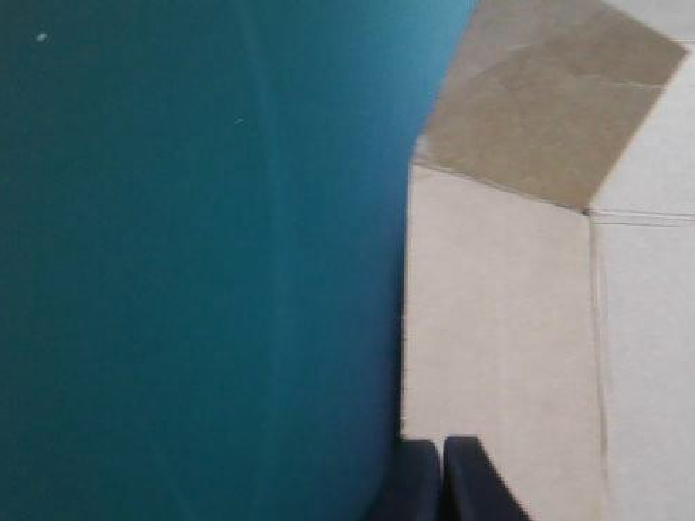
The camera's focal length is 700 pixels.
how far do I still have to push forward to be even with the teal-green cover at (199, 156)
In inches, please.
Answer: roughly 9.3 inches
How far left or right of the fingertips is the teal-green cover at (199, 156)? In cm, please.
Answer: left by 11.0 centimetres
